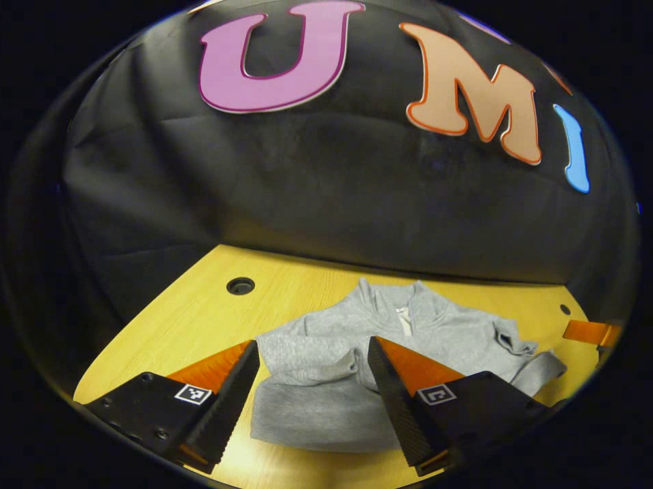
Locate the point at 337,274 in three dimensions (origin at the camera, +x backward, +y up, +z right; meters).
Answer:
(-0.414, -0.066, 0.022)

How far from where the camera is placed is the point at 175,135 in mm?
316

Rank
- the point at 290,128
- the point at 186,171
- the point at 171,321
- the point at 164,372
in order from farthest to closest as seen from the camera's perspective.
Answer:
the point at 186,171 → the point at 290,128 → the point at 171,321 → the point at 164,372

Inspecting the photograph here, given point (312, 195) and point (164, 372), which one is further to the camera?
point (312, 195)

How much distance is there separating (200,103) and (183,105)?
0.153 ft

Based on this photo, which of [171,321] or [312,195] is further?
[312,195]

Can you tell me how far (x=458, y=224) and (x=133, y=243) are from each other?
2.401 feet

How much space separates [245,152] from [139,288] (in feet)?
1.677

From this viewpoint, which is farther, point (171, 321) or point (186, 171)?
point (186, 171)

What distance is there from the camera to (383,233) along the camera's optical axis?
0.387 meters

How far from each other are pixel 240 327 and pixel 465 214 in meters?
0.440

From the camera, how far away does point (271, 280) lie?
1.245ft

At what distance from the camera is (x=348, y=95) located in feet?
0.882

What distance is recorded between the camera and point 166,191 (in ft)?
1.236

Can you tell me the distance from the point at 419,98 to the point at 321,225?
0.316 m

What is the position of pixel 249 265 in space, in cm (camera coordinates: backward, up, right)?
(-41.5, -4.7, -15.5)

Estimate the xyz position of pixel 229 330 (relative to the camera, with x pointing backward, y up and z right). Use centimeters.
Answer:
(-26.6, -13.9, -13.7)

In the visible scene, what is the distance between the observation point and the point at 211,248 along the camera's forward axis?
47.7 centimetres

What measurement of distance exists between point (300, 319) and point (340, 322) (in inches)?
2.22

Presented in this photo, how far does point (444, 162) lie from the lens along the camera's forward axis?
30.8cm

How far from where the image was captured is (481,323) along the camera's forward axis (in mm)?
269

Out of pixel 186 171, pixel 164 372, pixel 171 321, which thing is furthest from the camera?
pixel 186 171

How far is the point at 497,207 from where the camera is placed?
12.80 inches
